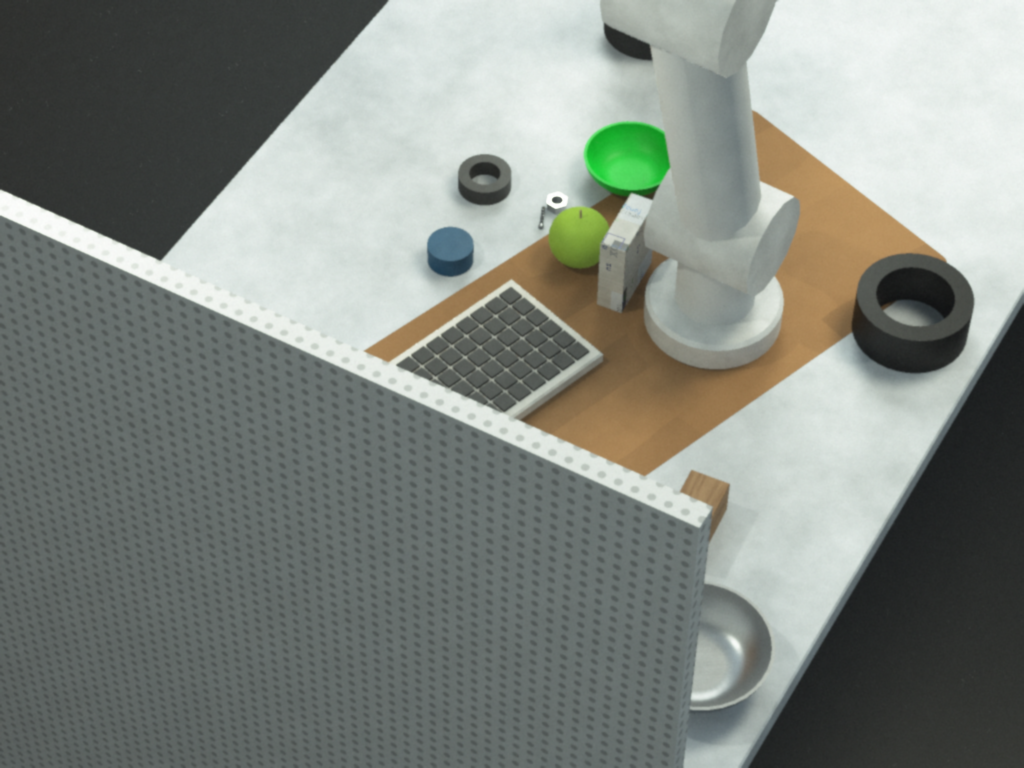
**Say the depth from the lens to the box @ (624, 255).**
The depth is 2.62 meters.

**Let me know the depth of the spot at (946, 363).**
Its depth is about 2.64 meters.

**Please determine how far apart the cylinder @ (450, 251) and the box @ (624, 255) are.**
I get 0.19 meters.

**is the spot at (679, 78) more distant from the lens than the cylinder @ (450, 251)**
no

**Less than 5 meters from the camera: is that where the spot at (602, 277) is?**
yes

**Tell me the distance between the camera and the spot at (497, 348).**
It's roughly 2.63 meters from the lens.

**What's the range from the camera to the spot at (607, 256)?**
I'd estimate 2.63 meters.

